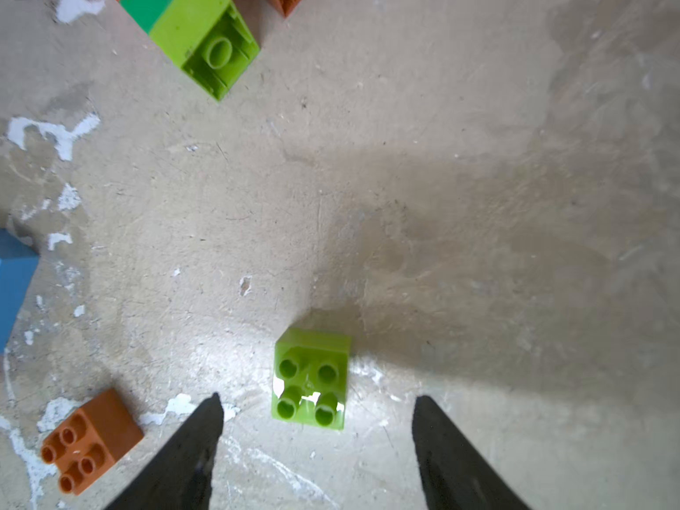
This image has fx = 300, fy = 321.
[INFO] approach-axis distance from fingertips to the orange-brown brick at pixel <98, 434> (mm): 29
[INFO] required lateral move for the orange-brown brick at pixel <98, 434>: left
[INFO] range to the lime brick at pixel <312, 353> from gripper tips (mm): 30
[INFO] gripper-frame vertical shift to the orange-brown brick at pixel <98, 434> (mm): down 56
